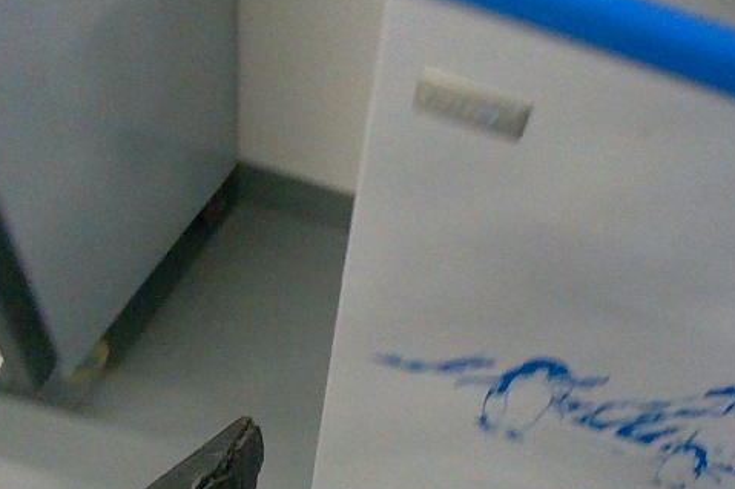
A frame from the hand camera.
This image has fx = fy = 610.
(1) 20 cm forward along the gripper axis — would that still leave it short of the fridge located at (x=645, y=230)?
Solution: Yep
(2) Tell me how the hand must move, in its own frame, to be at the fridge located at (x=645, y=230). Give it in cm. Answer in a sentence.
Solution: Shift 10.8 cm to the right, 6.8 cm down and 26.2 cm forward.
